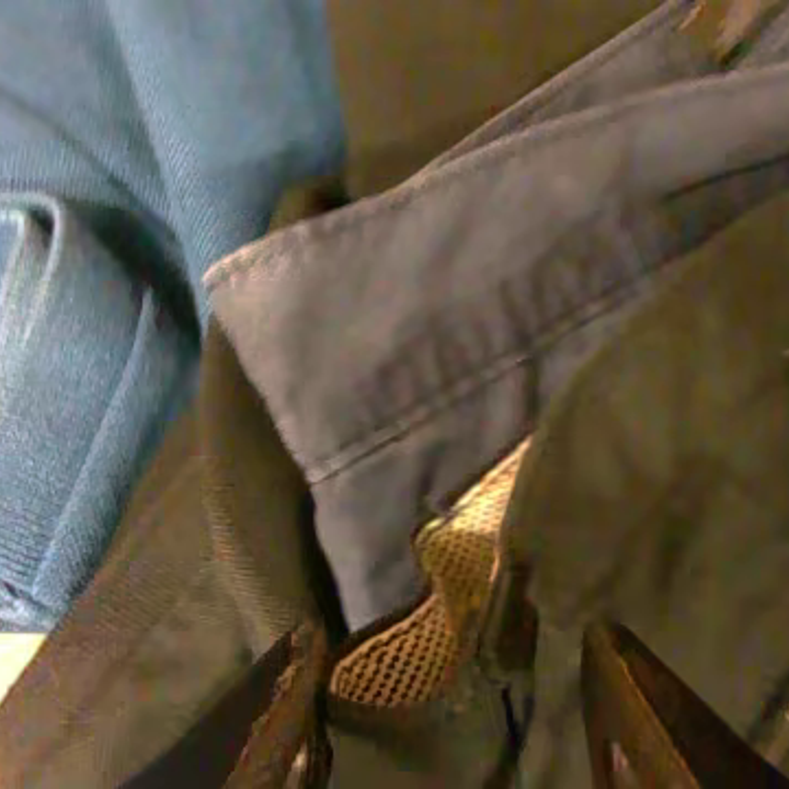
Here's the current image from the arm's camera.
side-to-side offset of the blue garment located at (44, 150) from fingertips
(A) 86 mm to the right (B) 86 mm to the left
B
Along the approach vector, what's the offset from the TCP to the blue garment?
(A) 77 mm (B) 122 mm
A
